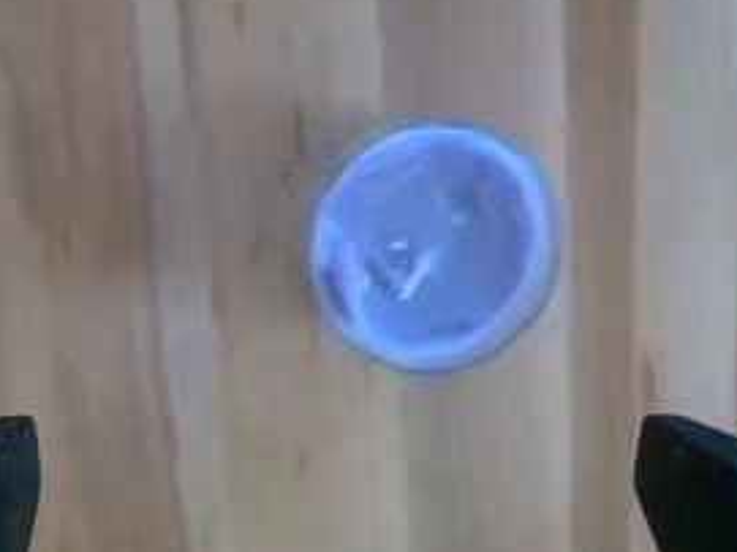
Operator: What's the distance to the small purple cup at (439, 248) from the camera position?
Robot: 18.8 cm.
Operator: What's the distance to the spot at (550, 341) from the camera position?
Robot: 23.0 cm.
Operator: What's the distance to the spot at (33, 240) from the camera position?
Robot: 20.5 cm.
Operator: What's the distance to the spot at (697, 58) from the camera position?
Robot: 22.1 cm.
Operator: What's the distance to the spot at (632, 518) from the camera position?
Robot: 24.3 cm.
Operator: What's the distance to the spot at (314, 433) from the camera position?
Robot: 22.5 cm.
